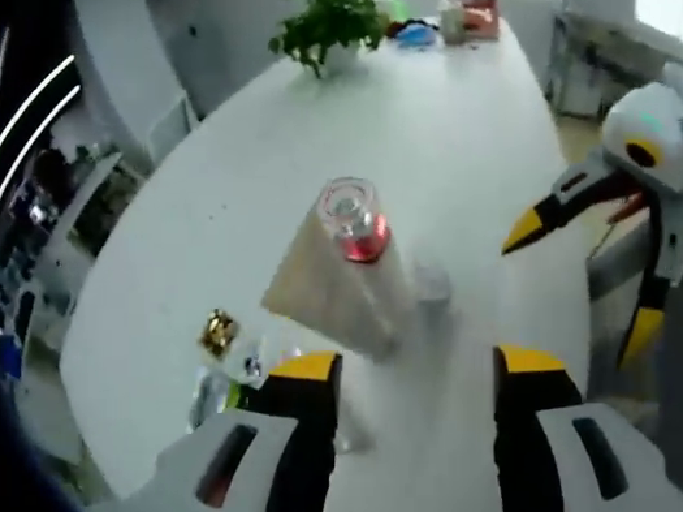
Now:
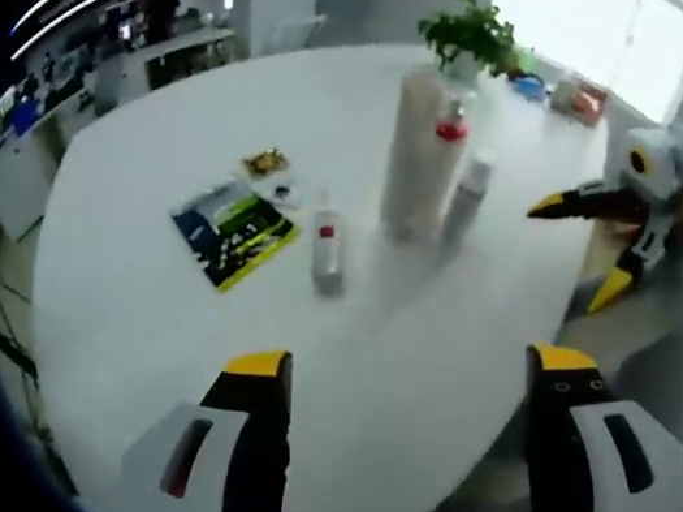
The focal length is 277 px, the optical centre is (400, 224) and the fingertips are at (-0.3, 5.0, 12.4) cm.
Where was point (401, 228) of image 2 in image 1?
[382, 344]
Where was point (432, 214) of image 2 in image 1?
[403, 310]
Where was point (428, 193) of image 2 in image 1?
[387, 302]
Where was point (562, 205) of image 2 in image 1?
[542, 227]
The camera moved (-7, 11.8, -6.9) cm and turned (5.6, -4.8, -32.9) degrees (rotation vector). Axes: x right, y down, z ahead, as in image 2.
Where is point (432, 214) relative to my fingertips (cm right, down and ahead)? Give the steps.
Match in image 1: (403, 310)
Lens distortion: small
With the camera's turn undone = (403, 310) rotated by (-5.6, 4.8, 32.9) degrees = (369, 333)
Parallax in y = 333 − 214 = 119 px
Pixels from centre = 333 − 224 = 109 px
Depth = (focal length × move down − pixels from centre × move ahead) ÷ parallax = (277 × 11.8 − 109 × (-6.9)) ÷ 119 = (3268.6 − (-752.1)) ÷ 119 = 4020.7 ÷ 119 = 33.8 cm
Right of the camera = (x − centre x) × depth ÷ focal length = (432 − 400) × 33.8 ÷ 277 = 3.9 cm
Down from the camera = (y − centre y) × depth ÷ focal length = (214 − 224) × 33.8 ÷ 277 = -1.2 cm
Offset = (right, down, depth) − fingertips = (3.9, -1.2, 33.8) − (-0.3, 5.0, 12.4) = (4.2, -6.2, 21.4) cm
Would closing now pinch that exact spot? no
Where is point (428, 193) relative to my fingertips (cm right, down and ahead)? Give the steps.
Match in image 1: (387, 302)
Lens distortion: small
With the camera's turn undone = (387, 302) rotated by (-5.6, 4.8, 32.9) degrees = (360, 316)
Parallax in y = 316 − 193 = 123 px
Pixels from centre = 316 − 224 = 92 px
Depth = (focal length × move down − pixels from centre × move ahead) ÷ parallax = (277 × 11.8 − 92 × (-6.9)) ÷ 123 = (3268.6 − (-634.8)) ÷ 123 = 3903.4 ÷ 123 = 31.7 cm
Right of the camera = (x − centre x) × depth ÷ focal length = (428 − 400) × 31.7 ÷ 277 = 3.2 cm
Down from the camera = (y − centre y) × depth ÷ focal length = (193 − 224) × 31.7 ÷ 277 = -3.5 cm
Offset = (right, down, depth) − fingertips = (3.2, -3.5, 31.7) − (-0.3, 5.0, 12.4) = (3.5, -8.5, 19.3) cm
Would closing now pinch that exact spot? no
